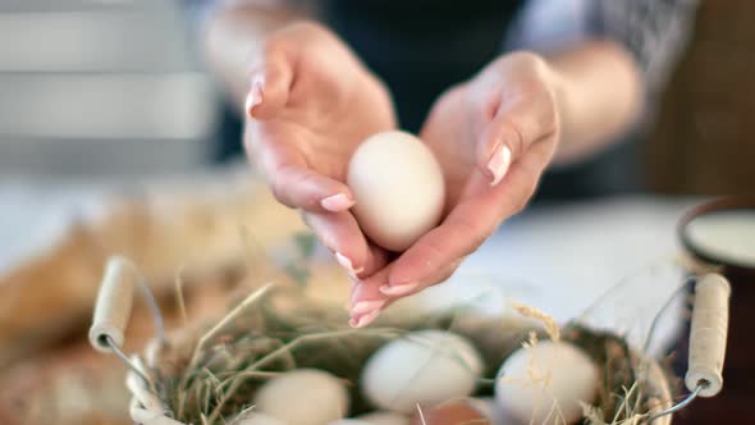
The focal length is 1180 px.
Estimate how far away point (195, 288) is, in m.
0.777
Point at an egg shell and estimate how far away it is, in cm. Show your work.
Location: (421, 370)
Edges: (361, 384), (480, 357)
Apparent span = √((480 - 361)² + (384 - 357)²) = 122 px
Real span ≈ 5.3 cm
Depth = focal length · real span / apparent span = 1180 · 5.3 / 122 = 51.3 cm
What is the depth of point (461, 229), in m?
0.487
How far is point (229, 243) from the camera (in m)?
0.797
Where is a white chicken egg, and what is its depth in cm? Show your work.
Location: (396, 188)
Edges: (388, 132), (403, 250)
Apparent span = √((403 - 388)² + (250 - 132)²) = 119 px
Real span ≈ 5.6 cm
Depth = focal length · real span / apparent span = 1180 · 5.6 / 119 = 55.5 cm
